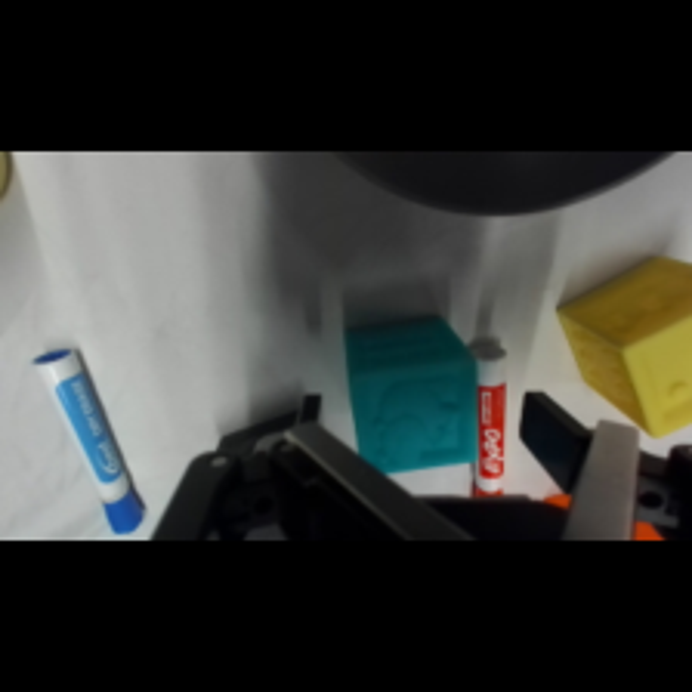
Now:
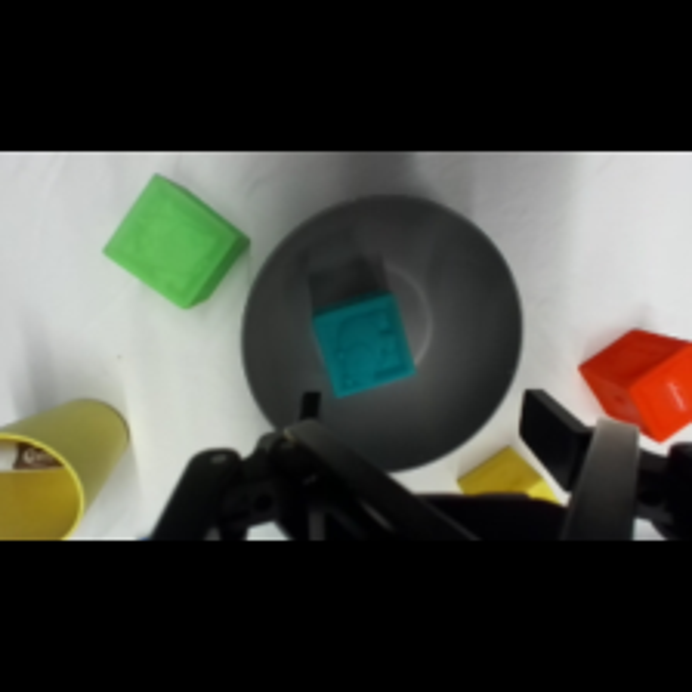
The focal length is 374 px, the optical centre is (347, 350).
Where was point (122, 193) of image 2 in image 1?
out of view
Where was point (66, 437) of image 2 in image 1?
out of view
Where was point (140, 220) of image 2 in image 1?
out of view
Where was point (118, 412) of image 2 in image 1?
out of view
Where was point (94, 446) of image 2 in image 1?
out of view
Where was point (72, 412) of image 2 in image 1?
out of view
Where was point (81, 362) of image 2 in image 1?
out of view
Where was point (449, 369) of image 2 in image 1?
out of view
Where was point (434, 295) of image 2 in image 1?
out of view
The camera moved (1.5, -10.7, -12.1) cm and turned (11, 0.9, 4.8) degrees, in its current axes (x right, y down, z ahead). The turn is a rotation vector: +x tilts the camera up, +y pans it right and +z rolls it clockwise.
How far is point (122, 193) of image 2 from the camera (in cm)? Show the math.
Same point in image 1: out of view, so can't triangulate
Depth by eye ≈ 25.4 cm
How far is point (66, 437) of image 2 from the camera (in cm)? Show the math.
Same point in image 1: out of view, so can't triangulate
Depth by eye ≈ 22.6 cm
